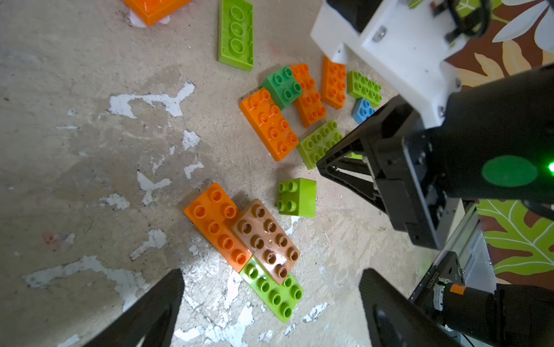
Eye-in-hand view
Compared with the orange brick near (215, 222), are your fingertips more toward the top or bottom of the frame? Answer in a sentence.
The fingertips are closer to the bottom edge than the orange brick near (215, 222).
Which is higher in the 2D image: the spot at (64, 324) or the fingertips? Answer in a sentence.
The fingertips are higher in the 2D image.
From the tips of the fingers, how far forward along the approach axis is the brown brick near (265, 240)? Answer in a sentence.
In the gripper's forward direction, the gap from the tips to the brown brick near (265, 240) measures 5.7 cm.
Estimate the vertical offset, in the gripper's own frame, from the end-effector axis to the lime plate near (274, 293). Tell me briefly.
You'd move 7.6 cm down.
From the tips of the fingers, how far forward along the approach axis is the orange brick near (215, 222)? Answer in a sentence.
In the gripper's forward direction, the gap from the tips to the orange brick near (215, 222) measures 5.2 cm.
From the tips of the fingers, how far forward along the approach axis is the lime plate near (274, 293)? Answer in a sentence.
In the gripper's forward direction, the gap from the tips to the lime plate near (274, 293) measures 4.3 cm.
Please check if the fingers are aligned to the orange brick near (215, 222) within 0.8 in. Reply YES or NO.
NO
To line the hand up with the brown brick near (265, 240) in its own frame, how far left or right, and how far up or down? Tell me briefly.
The gripper should go 0.7 cm left and 3.3 cm down.
